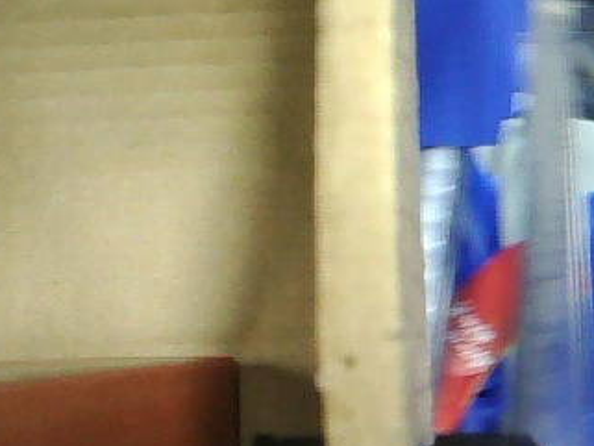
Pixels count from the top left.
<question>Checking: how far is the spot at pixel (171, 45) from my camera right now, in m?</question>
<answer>Its depth is about 0.279 m.</answer>
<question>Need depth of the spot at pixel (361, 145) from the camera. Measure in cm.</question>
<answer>Roughly 8.1 cm.</answer>
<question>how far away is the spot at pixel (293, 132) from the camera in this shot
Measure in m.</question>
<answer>About 0.270 m.</answer>
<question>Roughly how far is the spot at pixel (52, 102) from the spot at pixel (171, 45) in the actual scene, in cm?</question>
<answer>The distance is about 4.0 cm.</answer>
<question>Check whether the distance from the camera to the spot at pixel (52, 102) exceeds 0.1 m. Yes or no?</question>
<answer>yes</answer>
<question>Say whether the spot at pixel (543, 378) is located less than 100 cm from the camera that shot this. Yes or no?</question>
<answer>yes</answer>
